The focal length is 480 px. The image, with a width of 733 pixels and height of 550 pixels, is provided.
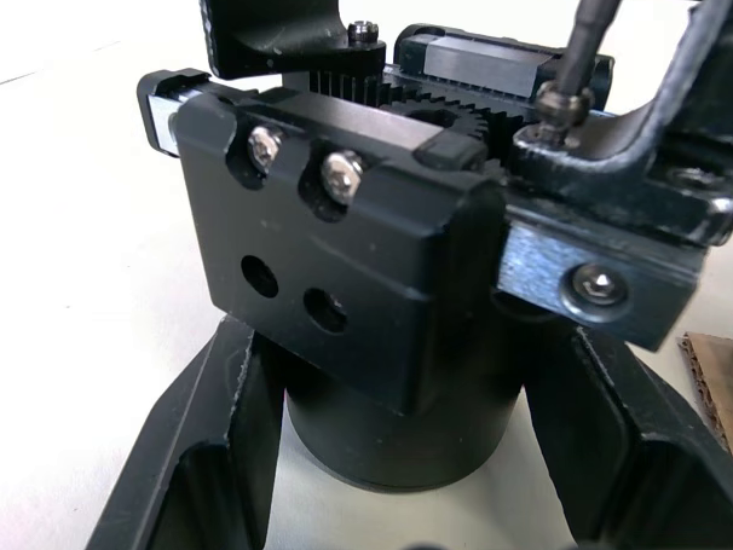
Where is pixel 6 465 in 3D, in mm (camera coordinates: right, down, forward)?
(-67, 36, 88)

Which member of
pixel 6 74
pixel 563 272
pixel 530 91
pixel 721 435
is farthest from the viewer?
pixel 6 74

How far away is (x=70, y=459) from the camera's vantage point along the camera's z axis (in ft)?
0.294

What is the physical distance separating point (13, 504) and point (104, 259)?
65 millimetres

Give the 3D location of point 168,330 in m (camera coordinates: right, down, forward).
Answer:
(-0.047, 0.013, 0.113)

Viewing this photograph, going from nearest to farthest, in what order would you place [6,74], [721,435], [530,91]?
[530,91] → [721,435] → [6,74]

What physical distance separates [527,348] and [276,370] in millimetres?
38

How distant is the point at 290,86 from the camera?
0.251 ft

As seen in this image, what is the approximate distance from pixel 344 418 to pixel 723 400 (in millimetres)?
89

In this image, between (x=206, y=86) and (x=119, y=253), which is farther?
(x=119, y=253)

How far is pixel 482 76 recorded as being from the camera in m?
0.074

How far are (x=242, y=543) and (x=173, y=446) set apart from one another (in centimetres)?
1.9

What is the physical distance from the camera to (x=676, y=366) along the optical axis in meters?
0.117

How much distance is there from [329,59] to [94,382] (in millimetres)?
82

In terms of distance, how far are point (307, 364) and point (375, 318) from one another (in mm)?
25

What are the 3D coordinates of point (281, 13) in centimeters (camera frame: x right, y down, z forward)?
(-1.2, -3.7, 6.7)

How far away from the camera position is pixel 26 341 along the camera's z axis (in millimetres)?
108

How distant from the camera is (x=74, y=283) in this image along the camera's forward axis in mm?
122

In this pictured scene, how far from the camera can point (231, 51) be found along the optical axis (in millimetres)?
64

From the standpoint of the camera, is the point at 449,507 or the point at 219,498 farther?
the point at 449,507

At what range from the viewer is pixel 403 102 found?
0.076 meters

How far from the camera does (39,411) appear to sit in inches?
3.78
